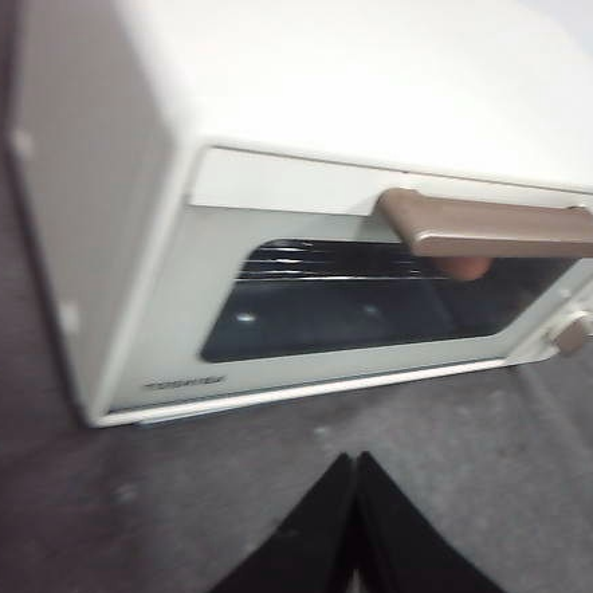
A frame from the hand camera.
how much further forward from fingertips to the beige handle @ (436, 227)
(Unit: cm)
About 12.5 centimeters.
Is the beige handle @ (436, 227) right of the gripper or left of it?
Right.
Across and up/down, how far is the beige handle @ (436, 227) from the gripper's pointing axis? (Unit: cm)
3.0 centimeters to the right / 2.4 centimeters up.
